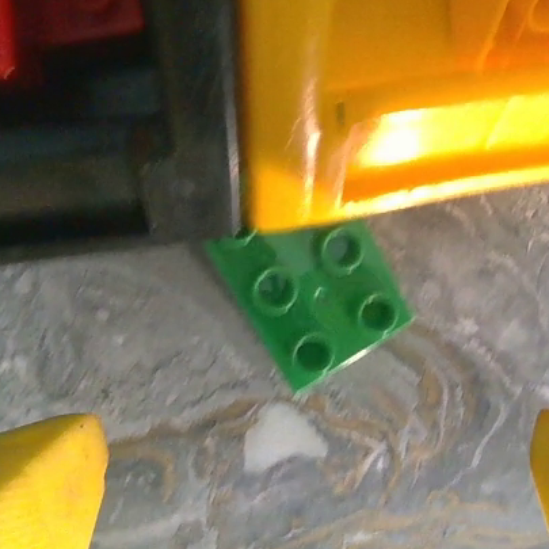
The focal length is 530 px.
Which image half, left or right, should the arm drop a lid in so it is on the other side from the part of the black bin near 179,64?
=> right
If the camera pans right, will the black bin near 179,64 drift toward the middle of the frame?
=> no
